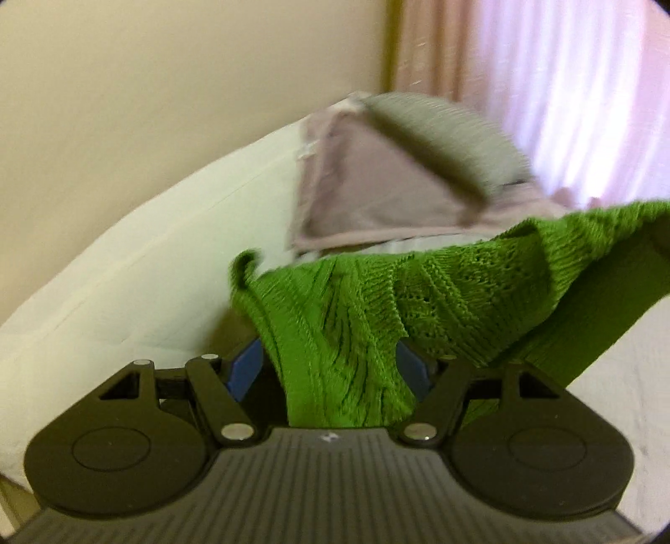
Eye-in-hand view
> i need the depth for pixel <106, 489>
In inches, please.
I'd estimate 1.4 in.
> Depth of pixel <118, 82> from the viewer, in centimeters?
32.3 cm.
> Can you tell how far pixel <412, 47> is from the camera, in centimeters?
It's 125.0 cm away.
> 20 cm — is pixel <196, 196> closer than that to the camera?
No
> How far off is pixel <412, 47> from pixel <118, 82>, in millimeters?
They're about 1464 mm apart.
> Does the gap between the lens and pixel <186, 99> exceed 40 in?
No
